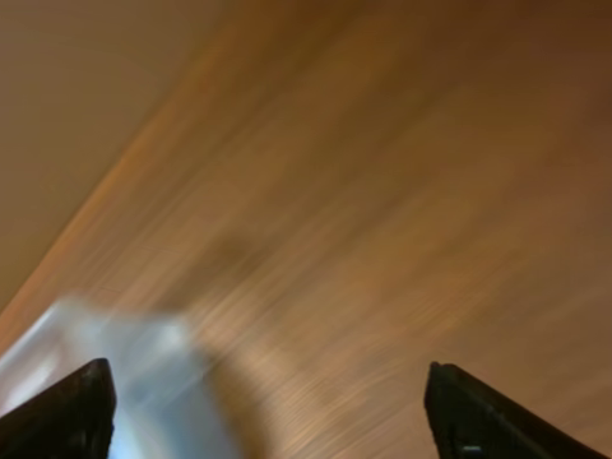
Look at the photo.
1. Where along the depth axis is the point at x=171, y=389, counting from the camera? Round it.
42 centimetres
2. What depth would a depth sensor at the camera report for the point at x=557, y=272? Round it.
31 centimetres
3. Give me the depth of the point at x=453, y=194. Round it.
34 centimetres
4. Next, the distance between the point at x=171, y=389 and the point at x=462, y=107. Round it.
39 centimetres
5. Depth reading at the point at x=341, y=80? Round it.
39 centimetres
